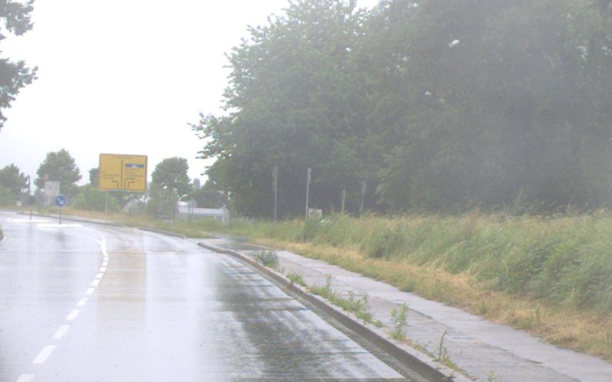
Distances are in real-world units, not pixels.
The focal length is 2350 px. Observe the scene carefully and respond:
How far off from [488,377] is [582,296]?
10339 mm

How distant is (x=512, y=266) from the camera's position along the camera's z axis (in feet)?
133

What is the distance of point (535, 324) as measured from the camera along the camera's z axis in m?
29.2

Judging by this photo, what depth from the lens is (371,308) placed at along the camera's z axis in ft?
108

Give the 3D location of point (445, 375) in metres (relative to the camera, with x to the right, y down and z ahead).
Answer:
(1.29, 1.69, 21.59)

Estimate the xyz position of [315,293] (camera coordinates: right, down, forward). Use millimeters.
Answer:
(178, 1789, 41342)

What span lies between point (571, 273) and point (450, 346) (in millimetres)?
9435

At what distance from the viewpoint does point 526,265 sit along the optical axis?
3679cm

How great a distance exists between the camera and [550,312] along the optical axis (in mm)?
30702

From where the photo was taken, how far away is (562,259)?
3531 centimetres

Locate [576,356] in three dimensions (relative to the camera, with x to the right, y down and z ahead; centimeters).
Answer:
(275, 166, 2386)

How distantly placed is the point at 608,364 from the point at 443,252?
2776cm

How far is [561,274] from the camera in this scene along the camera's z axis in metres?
35.1

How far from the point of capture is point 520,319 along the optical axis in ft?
100

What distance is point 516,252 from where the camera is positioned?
42785 mm
